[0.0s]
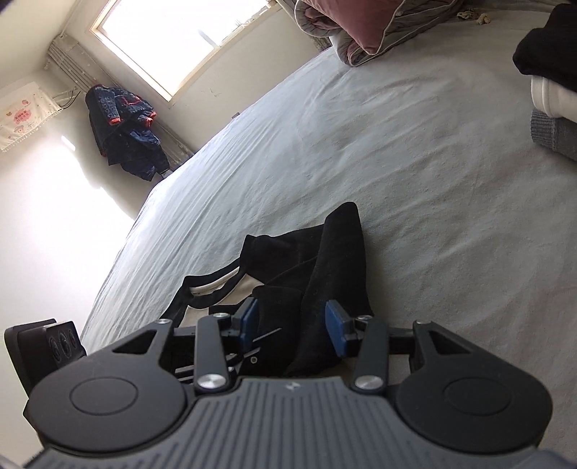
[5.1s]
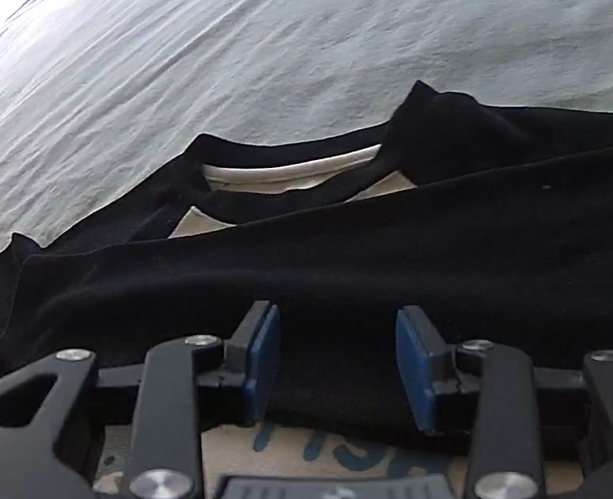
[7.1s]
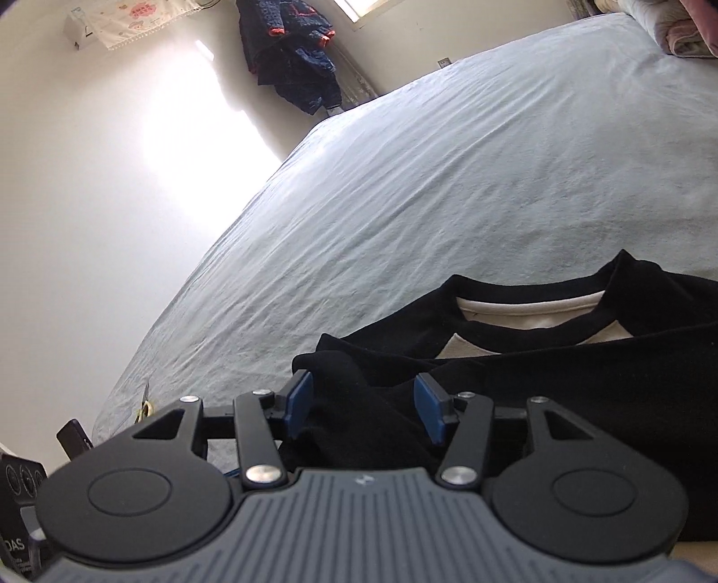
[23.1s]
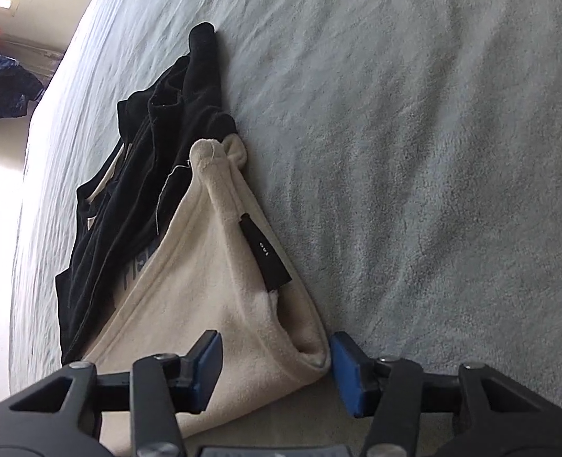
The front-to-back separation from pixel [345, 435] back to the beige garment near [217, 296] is 5.0cm.
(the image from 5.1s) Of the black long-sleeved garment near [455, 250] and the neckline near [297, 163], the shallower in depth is the black long-sleeved garment.
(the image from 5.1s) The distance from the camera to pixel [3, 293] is 38.5cm.
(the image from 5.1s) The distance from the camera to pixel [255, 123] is 37.8cm.
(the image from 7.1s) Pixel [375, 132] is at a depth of 84.2cm.
